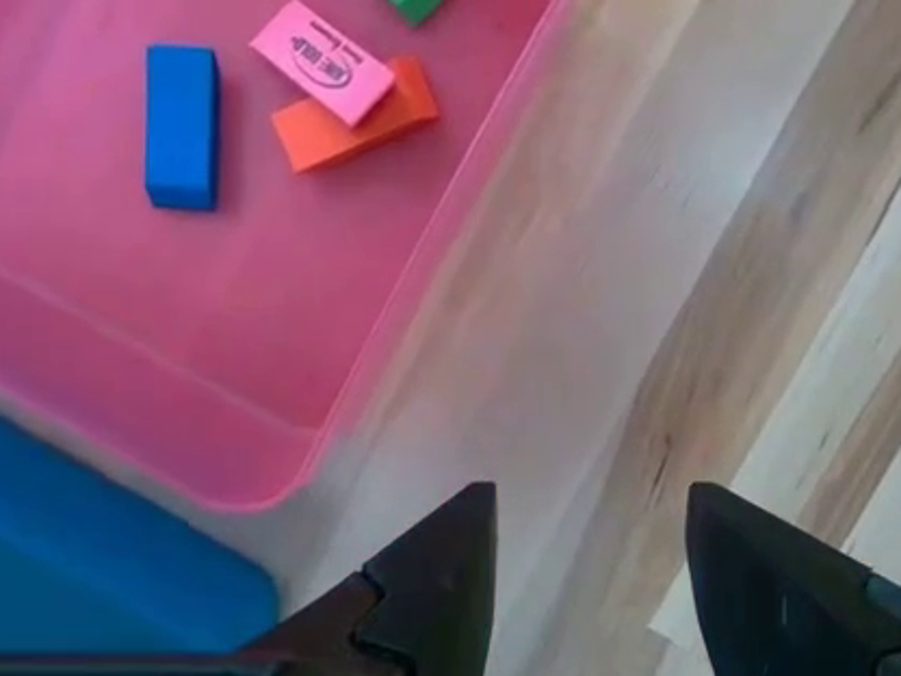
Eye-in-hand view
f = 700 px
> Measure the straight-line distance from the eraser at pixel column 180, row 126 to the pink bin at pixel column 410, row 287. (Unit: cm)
8.6 centimeters.
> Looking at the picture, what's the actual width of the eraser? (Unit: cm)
2.2 centimeters.
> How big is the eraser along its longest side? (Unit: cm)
5.0 centimeters.
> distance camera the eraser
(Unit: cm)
21.8 centimeters.
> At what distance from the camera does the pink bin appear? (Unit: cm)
23.1 centimeters.
